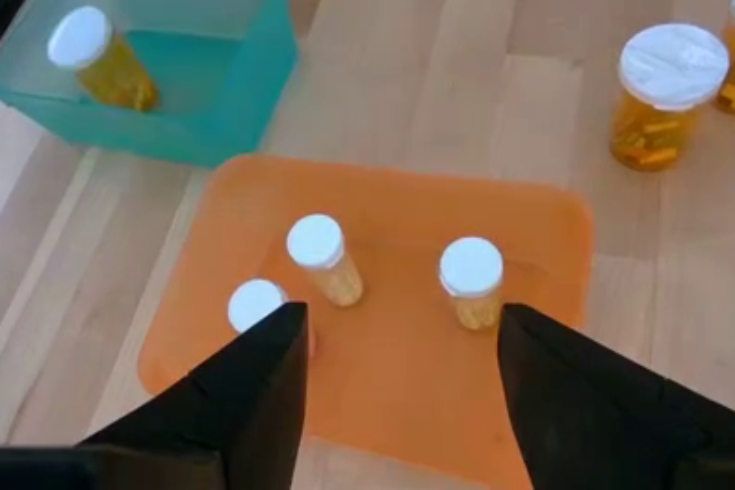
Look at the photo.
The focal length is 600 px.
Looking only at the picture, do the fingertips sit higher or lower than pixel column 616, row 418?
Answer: Higher.
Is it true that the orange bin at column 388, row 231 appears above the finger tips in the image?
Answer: Yes.
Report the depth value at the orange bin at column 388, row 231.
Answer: Approximately 336 mm.
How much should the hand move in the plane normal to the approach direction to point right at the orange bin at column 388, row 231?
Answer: Right by 13 mm, down by 56 mm.
